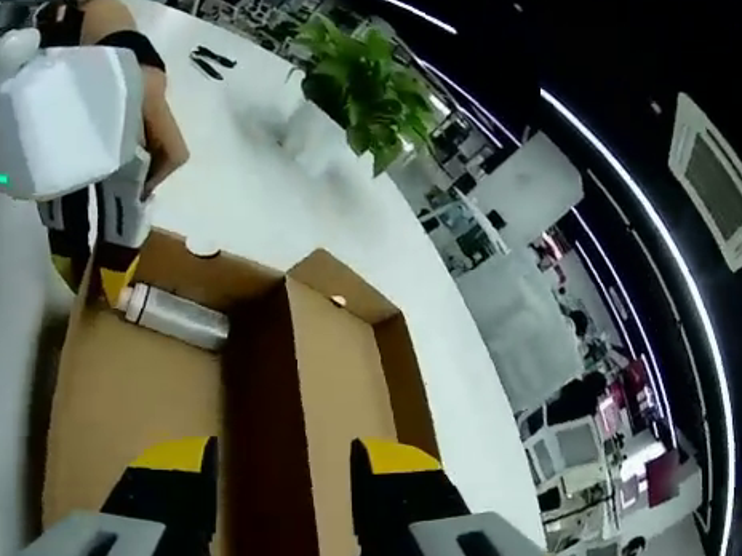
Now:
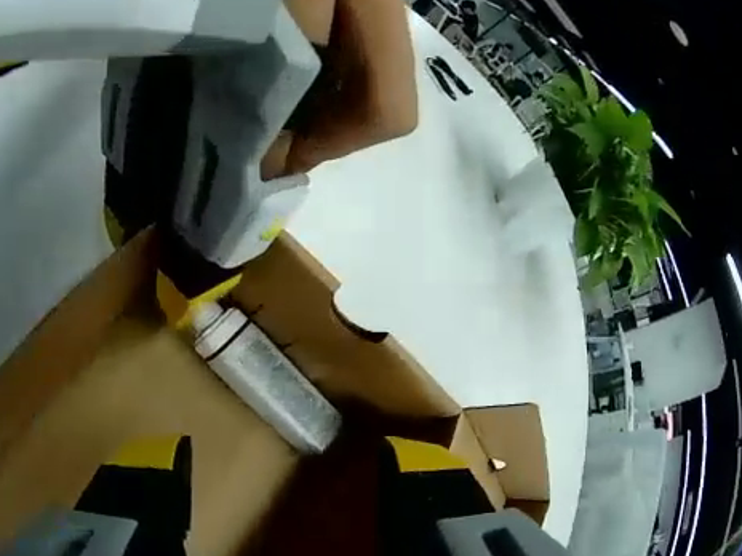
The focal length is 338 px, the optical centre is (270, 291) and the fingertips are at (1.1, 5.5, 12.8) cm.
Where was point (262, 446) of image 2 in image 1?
[192, 360]
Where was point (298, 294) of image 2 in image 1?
[168, 254]
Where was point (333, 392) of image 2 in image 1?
[212, 302]
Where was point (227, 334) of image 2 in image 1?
[141, 300]
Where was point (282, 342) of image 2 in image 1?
[171, 289]
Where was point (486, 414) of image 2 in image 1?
[302, 268]
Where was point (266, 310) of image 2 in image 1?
[156, 275]
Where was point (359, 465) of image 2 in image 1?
[260, 338]
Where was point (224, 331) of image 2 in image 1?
[139, 299]
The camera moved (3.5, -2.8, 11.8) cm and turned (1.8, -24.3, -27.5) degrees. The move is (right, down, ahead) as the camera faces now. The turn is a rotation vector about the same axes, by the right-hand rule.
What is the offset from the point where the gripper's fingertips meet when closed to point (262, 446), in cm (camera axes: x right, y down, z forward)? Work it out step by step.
Same point in image 1: (192, 360)
Lens distortion: too large to triangulate
Estimated depth ≈ 18.1 cm
Right of the camera ≈ -0.4 cm
Down from the camera ≈ 9.0 cm
Offset = (right, down, depth) - fingertips = (-0.4, 9.0, 18.1) - (1.1, 5.5, 12.8) = (-1.5, 3.5, 5.3) cm
Is that point where the fingertips would close? no
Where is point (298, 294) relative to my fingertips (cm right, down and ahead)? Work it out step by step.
Same point in image 1: (168, 254)
Lens distortion: too large to triangulate
Estimated depth ≈ 13.6 cm
Right of the camera = (x - centre x) × depth / focal length = (298 - 270) × 13.6 / 338 = 1.1 cm
Down from the camera = (y - centre y) × depth / focal length = (294 - 291) × 13.6 / 338 = 0.1 cm
Offset = (right, down, depth) - fingertips = (1.1, 0.1, 13.6) - (1.1, 5.5, 12.8) = (0.0, -5.4, 0.8) cm
Is that point where the fingertips would close? no
